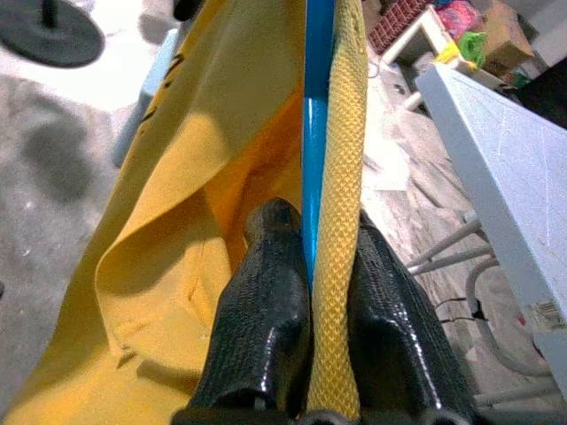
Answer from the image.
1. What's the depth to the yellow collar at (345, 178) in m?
0.063 m from the camera.
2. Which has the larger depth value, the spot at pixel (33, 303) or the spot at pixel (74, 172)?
That's the spot at pixel (74, 172).
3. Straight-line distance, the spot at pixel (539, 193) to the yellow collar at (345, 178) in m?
Roughly 0.595 m.
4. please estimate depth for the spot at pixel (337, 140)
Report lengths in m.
The camera is 0.065 m from the spot at pixel (337, 140).
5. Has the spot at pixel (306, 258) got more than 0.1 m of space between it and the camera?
nope
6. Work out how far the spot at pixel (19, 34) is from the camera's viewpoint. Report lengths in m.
Its depth is about 0.972 m.
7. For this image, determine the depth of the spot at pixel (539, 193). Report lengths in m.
0.529 m.
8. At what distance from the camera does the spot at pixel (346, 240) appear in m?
0.061 m from the camera.
